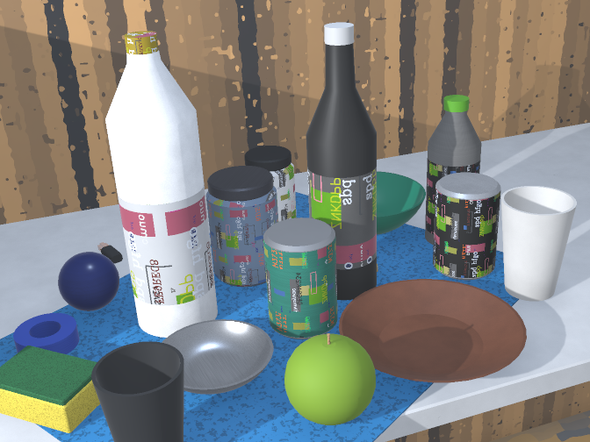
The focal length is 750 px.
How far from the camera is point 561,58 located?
4.697 feet

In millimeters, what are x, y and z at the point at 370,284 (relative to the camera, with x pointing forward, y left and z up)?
(858, -86, -73)

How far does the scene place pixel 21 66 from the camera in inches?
43.99

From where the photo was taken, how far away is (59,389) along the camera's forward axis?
2.196 feet

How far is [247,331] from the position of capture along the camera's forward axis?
2.530ft

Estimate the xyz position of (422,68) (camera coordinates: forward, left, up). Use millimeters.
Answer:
(1341, -229, 273)

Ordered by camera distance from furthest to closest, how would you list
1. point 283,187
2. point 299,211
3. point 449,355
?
point 299,211 > point 283,187 > point 449,355

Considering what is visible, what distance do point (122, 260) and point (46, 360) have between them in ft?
0.89

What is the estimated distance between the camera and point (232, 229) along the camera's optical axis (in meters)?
0.85

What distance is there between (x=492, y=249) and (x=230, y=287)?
310 mm

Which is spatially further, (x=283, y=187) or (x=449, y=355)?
(x=283, y=187)

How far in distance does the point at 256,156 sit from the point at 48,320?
32.7 cm

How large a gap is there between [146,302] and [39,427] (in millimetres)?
165

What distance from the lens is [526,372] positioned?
721 mm

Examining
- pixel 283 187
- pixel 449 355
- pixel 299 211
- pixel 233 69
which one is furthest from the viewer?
pixel 233 69

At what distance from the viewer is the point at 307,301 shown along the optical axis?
762 millimetres

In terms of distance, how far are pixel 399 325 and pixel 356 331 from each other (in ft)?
0.18

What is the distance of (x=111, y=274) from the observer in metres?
0.84

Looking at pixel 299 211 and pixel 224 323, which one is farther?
pixel 299 211

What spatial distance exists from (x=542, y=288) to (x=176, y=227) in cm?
40.2

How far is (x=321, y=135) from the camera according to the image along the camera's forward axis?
78.0 cm

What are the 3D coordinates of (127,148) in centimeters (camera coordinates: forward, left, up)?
(71.4, 15.8, 6.9)

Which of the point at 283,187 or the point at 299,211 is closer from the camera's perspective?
the point at 283,187
